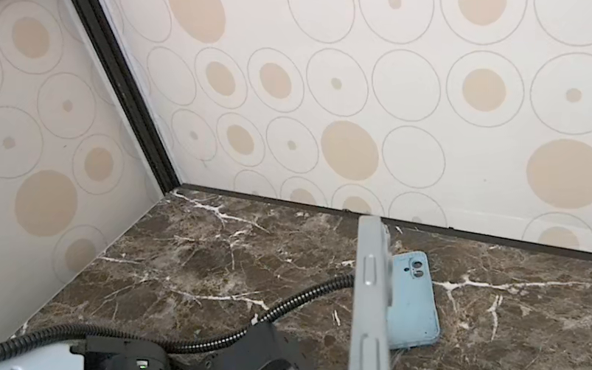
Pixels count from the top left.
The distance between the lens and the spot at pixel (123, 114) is 39.7 inches.
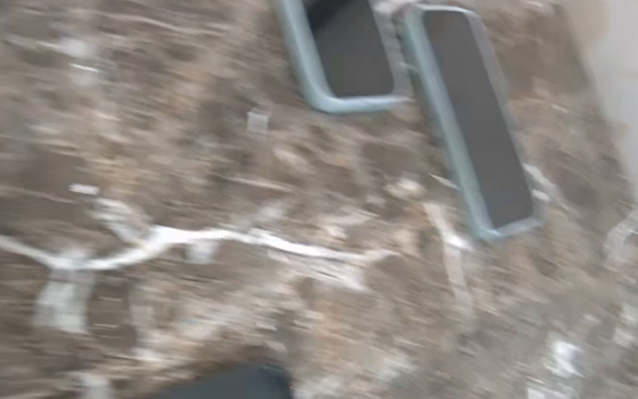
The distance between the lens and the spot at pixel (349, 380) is 9.9 inches.
